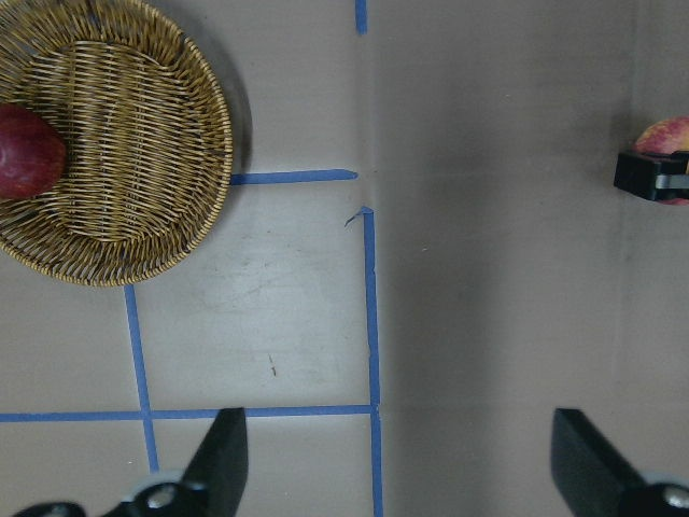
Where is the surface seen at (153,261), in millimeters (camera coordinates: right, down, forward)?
(-183, 3, 457)

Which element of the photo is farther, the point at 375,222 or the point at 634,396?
the point at 634,396

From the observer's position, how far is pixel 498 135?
44.8 cm

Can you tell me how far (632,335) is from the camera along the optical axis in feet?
1.605

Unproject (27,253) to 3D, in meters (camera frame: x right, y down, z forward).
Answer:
(-0.297, -0.004, 0.455)

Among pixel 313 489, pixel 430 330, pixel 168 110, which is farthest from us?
pixel 313 489

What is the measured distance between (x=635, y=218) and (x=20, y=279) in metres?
0.590

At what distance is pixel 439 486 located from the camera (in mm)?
533

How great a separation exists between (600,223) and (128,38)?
17.74 inches

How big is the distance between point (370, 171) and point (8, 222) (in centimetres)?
33.3

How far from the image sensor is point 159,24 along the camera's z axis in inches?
16.01

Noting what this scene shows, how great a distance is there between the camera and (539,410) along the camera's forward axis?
0.510 meters

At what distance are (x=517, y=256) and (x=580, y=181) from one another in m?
0.088

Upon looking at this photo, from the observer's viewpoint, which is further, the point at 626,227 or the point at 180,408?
the point at 180,408

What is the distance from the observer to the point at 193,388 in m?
0.514

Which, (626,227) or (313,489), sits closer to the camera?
(626,227)

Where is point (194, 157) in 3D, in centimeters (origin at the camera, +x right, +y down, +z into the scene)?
(-14.4, -9.1, 45.4)

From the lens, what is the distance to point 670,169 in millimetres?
364

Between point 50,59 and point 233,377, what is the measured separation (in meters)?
0.335

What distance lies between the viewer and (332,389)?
510 millimetres

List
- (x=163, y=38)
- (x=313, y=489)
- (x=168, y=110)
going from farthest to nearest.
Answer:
(x=313, y=489), (x=168, y=110), (x=163, y=38)

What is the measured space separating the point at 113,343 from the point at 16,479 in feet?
0.682

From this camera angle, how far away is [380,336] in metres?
0.496
